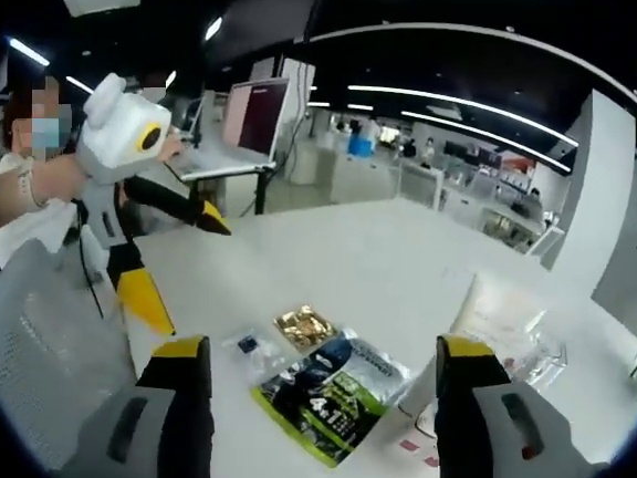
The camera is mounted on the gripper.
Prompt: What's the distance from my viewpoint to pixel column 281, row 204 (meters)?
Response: 2.851 m.

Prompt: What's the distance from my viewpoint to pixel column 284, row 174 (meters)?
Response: 3.870 m.

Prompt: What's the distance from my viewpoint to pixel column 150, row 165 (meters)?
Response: 0.177 m.

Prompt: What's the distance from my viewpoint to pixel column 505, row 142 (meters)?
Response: 3.256 m.

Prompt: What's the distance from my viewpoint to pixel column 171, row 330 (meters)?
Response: 0.121 m.

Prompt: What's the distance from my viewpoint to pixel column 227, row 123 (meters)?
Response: 0.729 m.

